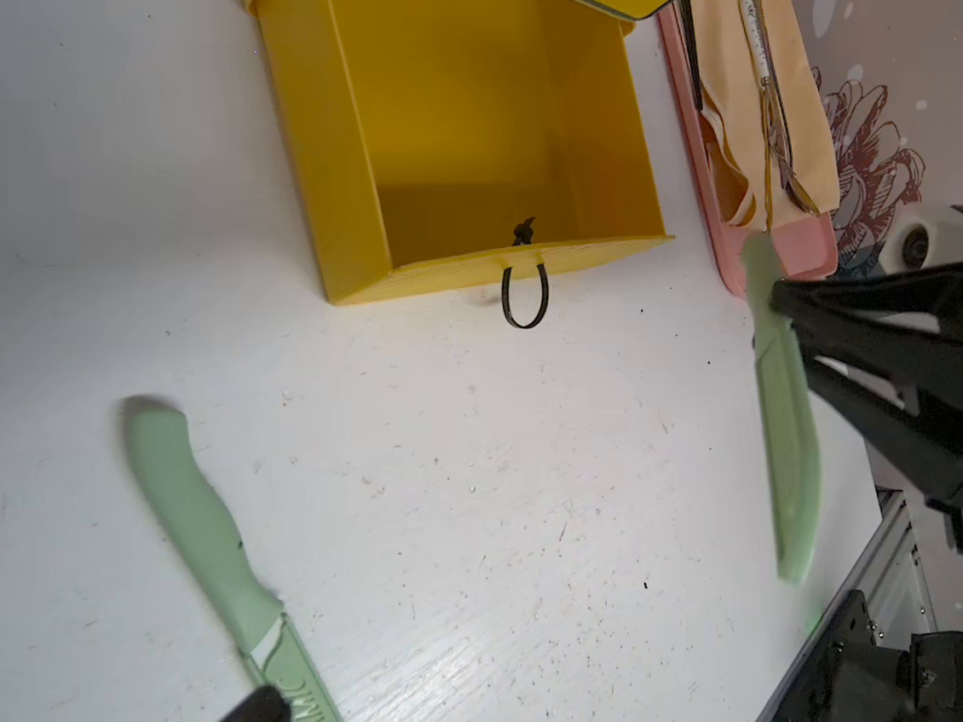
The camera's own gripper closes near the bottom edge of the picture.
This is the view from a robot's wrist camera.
Input: For alignment with the green knife near (190, 511), would you move the gripper left or right?
Output: left
Input: How far should the end effector advance along its axis to be level with the green knife near (190, 511)?
Output: 0.101 metres
